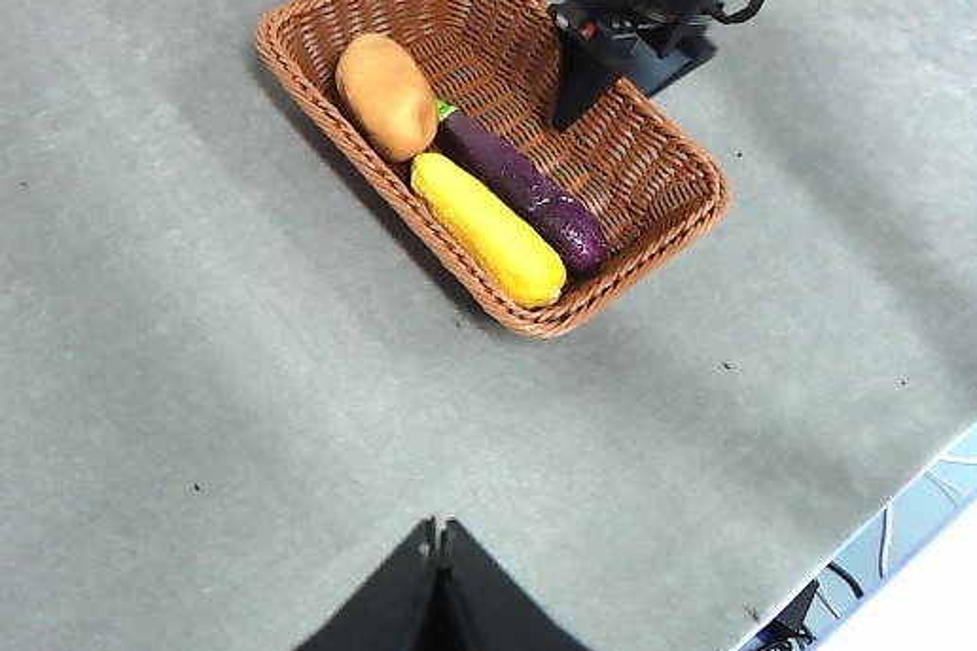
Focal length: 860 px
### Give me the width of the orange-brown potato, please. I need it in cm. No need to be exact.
~6 centimetres.

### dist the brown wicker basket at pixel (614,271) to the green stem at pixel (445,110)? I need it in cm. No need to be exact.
~17 centimetres.

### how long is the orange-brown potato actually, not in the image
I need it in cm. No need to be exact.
~9 centimetres.

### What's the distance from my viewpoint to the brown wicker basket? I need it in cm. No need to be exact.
~52 centimetres.

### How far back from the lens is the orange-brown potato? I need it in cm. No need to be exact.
~57 centimetres.

